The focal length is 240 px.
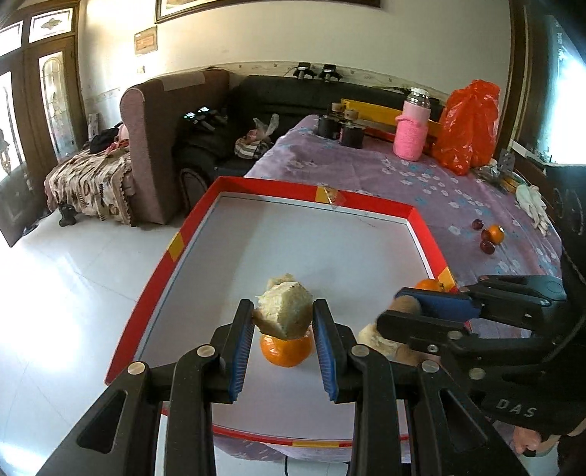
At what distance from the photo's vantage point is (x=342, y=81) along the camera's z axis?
148.6 cm

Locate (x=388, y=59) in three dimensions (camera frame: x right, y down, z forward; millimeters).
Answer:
(740, -1356, 1310)

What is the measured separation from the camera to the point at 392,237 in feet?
0.892

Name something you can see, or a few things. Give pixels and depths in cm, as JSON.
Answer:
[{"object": "long yellow box", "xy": [385, 112], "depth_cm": 53.9}, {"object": "brown upholstered armchair", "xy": [160, 139], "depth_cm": 108.6}, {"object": "steel-capped flask", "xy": [412, 131], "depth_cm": 47.2}, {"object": "patterned brown-and-cream throw", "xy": [88, 184], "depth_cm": 121.8}, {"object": "purple floral cloth", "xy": [420, 173], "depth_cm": 46.6}, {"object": "black sofa", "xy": [294, 97], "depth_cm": 143.4}]

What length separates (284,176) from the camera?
1.163 feet

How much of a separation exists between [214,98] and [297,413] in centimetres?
184.8

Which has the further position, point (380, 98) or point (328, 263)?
point (380, 98)

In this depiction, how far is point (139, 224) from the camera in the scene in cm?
141.2

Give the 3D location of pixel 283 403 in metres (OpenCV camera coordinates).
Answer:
(-0.005, 0.107, 0.126)

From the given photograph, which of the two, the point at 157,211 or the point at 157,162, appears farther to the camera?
the point at 157,211

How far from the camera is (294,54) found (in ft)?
4.676

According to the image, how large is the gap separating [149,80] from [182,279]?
1.301 m

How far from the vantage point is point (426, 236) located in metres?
0.249

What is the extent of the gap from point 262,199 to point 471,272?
11.65 inches

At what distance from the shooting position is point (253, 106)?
151.2 cm

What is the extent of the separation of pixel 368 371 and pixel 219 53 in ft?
7.270

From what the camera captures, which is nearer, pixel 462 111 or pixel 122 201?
pixel 462 111

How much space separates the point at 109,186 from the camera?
1201 millimetres
